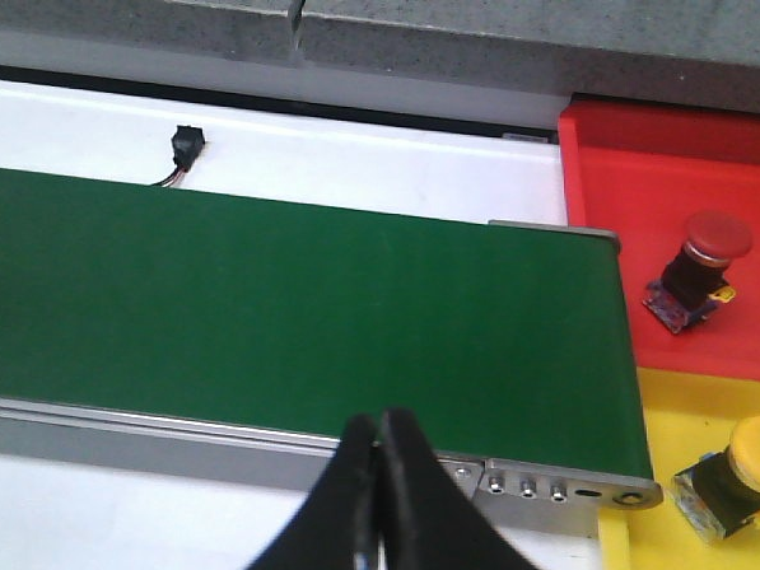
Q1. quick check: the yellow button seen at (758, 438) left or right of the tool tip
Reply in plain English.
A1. Horizontally, the yellow button seen at (758, 438) is offset from the gripper to the right.

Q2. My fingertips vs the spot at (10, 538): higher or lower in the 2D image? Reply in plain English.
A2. The fingertips are higher in the 2D image.

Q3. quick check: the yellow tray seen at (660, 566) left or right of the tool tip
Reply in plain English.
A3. Horizontally, the yellow tray seen at (660, 566) is offset from the gripper to the right.

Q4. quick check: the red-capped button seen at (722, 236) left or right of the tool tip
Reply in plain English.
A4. Horizontally, the red-capped button seen at (722, 236) is offset from the gripper to the right.

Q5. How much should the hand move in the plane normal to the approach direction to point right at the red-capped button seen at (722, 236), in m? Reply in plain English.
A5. The in-plane displacement from the gripper axis to the red-capped button seen at (722, 236) amounts to 0.197 m to the right and 0.028 m down.

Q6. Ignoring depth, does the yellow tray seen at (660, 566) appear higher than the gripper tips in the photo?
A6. No.

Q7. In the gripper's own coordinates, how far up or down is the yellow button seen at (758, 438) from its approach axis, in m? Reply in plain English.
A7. The up/down move of the end effector in its own frame that lines it up with the yellow button seen at (758, 438) is 0.093 m down.

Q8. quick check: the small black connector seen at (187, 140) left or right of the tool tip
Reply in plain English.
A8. Horizontally, the small black connector seen at (187, 140) is offset from the gripper to the left.

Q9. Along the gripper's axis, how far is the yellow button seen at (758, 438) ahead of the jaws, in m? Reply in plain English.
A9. The along-axis distance from the fingertips to the yellow button seen at (758, 438) works out to 0.150 m.

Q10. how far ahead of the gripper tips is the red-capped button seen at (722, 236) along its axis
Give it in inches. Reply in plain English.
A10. The forward distance from the fingertips along the approach axis to the red-capped button seen at (722, 236) is 10.1 in.

